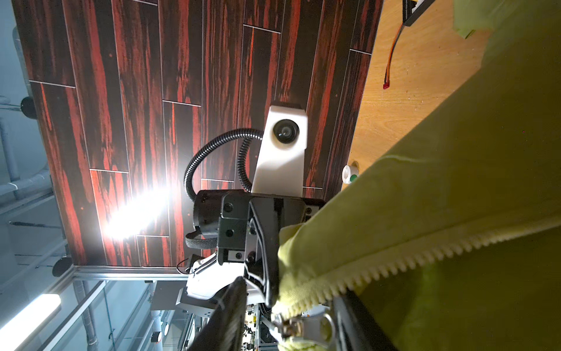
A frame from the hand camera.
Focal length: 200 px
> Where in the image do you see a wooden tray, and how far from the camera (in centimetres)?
There isn't a wooden tray in this view.
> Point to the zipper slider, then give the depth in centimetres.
x=303, y=328, 9 cm
